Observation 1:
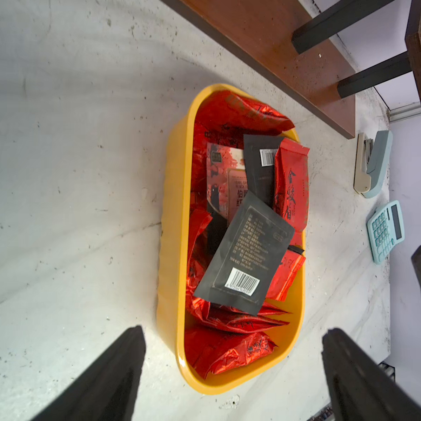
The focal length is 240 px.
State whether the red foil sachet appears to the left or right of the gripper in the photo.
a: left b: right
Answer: b
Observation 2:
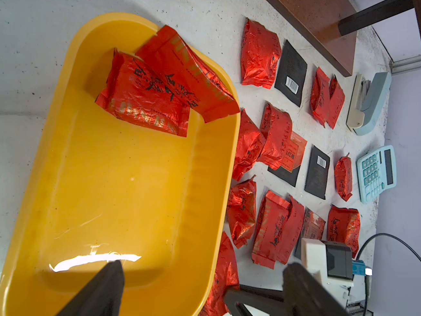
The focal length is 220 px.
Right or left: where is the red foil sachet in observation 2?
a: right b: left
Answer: b
